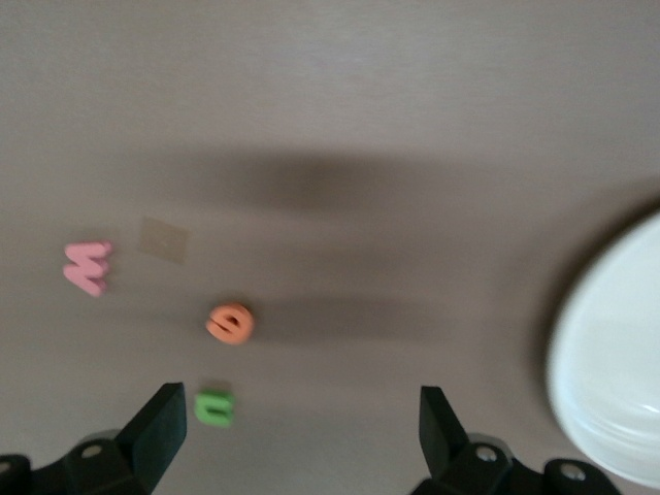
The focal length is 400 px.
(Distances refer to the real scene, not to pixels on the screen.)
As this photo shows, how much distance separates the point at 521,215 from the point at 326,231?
0.371ft

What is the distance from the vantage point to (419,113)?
21.6 cm

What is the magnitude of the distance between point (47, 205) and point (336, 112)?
184mm

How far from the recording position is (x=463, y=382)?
0.865 ft

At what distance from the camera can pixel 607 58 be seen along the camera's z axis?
0.203m

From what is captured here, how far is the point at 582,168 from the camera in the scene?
0.219m

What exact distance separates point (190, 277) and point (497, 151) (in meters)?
0.197

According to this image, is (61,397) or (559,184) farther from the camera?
(61,397)

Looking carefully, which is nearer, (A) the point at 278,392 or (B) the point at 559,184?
(B) the point at 559,184

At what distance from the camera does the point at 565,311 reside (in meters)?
0.222

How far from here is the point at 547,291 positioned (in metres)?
0.241

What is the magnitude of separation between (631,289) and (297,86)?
22.5 centimetres

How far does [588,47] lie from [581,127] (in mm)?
39

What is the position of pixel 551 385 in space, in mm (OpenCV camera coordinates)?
(130, 81, 235)

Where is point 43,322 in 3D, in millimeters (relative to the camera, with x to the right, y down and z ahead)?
(-195, 49, 267)

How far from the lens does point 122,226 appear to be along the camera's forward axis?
0.243 m

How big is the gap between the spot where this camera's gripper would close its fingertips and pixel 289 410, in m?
0.128

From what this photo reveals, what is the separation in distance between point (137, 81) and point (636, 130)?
0.272 meters

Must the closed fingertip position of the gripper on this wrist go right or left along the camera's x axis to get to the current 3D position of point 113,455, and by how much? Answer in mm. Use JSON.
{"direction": "left", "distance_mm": 48}

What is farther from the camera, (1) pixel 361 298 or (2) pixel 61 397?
(2) pixel 61 397

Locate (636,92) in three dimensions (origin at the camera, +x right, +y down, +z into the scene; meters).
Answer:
(0.159, -0.082, 0.207)

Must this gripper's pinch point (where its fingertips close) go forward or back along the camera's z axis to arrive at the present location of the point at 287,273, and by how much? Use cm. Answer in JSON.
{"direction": "forward", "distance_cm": 8.3}

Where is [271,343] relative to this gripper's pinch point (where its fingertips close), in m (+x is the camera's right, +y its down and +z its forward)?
(-0.029, 0.003, 0.099)

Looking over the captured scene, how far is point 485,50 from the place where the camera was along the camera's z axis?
20.5 centimetres

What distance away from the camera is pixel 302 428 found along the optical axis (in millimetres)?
283
